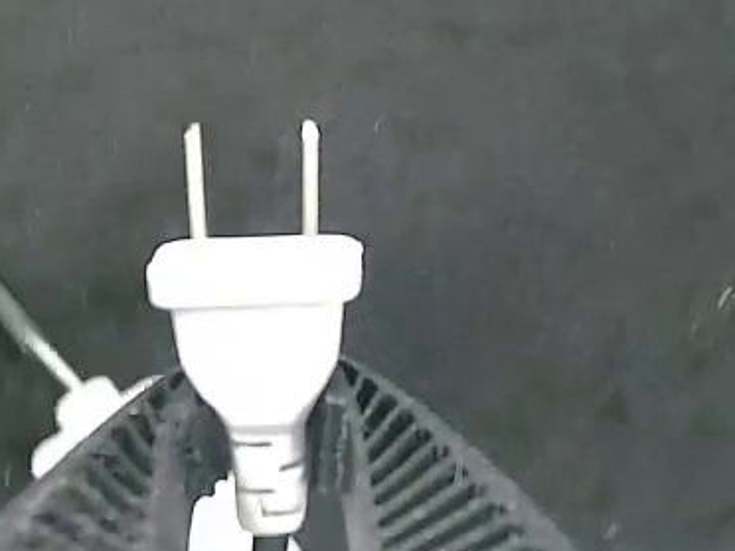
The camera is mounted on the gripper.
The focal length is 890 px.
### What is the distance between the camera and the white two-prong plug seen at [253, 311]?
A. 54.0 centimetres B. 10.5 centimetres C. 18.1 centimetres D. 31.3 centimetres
B. 10.5 centimetres

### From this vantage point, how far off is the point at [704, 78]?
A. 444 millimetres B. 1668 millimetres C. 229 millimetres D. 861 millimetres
C. 229 millimetres

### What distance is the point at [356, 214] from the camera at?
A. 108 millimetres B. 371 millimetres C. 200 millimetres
C. 200 millimetres

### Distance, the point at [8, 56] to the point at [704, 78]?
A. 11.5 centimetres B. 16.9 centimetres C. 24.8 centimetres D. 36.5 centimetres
B. 16.9 centimetres

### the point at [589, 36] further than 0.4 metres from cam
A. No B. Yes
A. No

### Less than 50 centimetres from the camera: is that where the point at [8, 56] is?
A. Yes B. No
A. Yes

